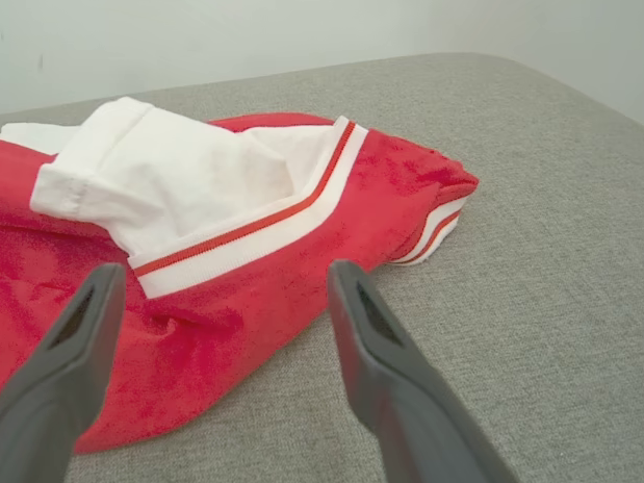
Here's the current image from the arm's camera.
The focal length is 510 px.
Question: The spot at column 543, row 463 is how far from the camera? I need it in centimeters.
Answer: 17.5 centimeters

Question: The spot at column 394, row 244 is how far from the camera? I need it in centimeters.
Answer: 21.3 centimeters

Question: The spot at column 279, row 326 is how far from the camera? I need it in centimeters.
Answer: 18.3 centimeters

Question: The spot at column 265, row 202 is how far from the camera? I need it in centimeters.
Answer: 19.6 centimeters

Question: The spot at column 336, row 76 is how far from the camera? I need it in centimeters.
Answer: 45.5 centimeters

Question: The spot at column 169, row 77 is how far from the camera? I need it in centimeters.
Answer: 61.1 centimeters

